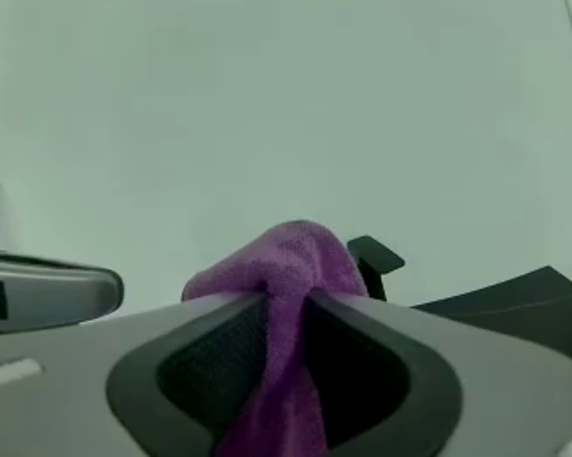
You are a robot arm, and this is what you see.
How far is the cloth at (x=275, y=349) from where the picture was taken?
119 mm
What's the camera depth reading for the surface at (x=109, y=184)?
461 mm
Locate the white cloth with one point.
There isn't a white cloth in this view.
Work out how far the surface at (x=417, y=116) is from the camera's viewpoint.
367 mm
